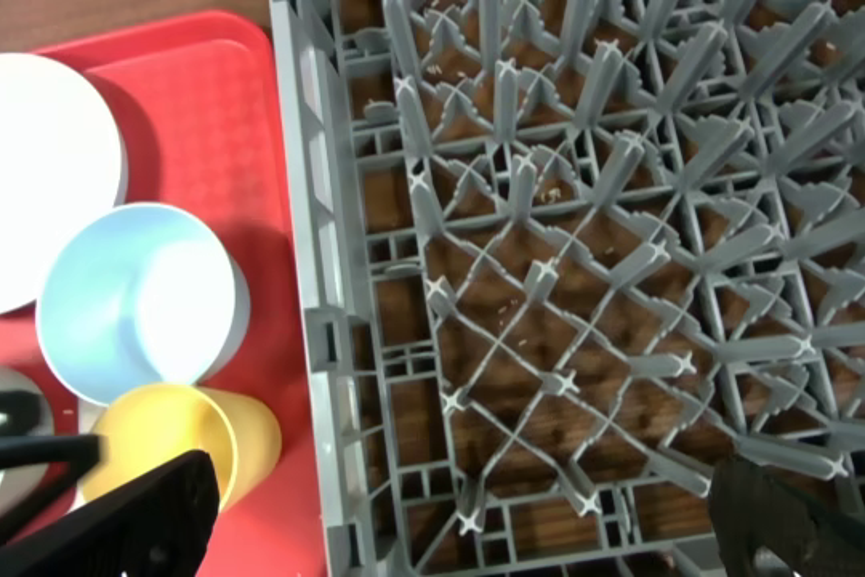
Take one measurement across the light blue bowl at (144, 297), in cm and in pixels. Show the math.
Real span ≈ 12.1 cm
Edge pixels: (36, 324), (242, 274)
Apparent span = √((242 - 36)² + (324 - 274)²) = 212 px
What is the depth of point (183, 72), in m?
0.37
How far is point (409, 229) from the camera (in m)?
0.33
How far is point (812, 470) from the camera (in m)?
0.23
